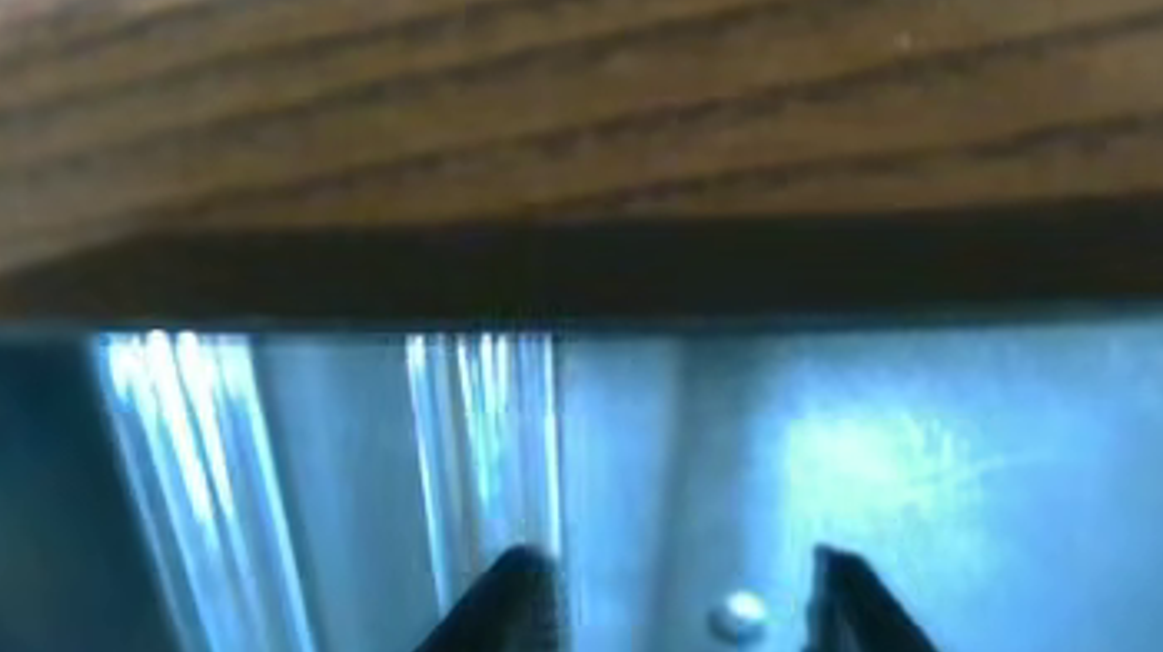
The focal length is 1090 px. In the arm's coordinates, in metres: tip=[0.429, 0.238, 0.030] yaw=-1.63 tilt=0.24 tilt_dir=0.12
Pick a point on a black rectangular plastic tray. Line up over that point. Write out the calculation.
Black rectangular plastic tray: at (1051, 387)
Going straight down, the gripper lands at: (726, 390)
Error right in the picture ≈ 0.039 m
Error up in the picture ≈ 0.001 m
Picture right, in the arm's axes = (cos(yaw), sin(yaw)) = (cos(-1.63), sin(-1.63)) = (-0.059, -0.998)
Picture up, in the arm's axes = (-sin(yaw), cos(yaw)) = (0.998, -0.059)
Move = error right × picture right + error up × picture up = 0.039 × (-0.059, -0.998) + 0.001 × (0.998, -0.059) = (-0.001, -0.039) m
Goal = tip + move = (0.429, 0.238) + (-0.001, -0.039) = (0.428, 0.199) m
Distance to move = √((-0.001)² + (-0.039)²) = 0.039 m
Already lined up (within 0.02 m)? 0.039 ≥ 0.02, so no
